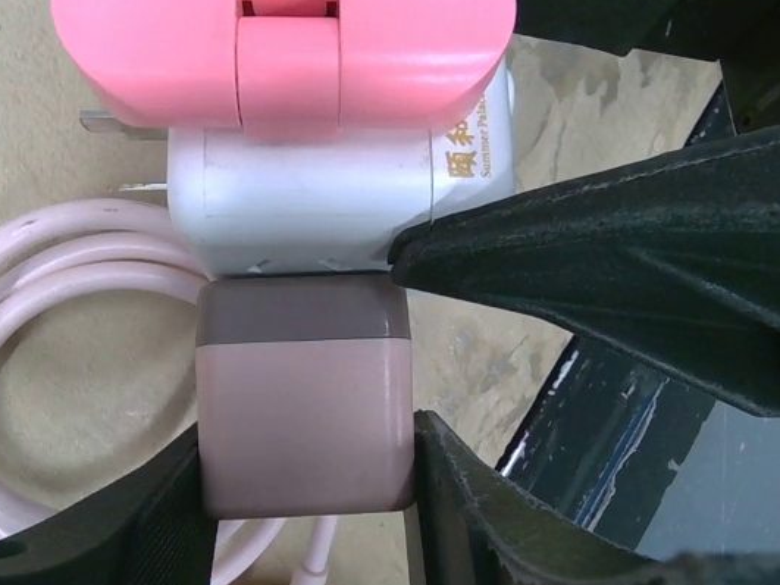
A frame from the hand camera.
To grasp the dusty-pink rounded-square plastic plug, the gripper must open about 1.6 inches.
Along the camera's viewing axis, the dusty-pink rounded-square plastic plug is 4.6 inches out.
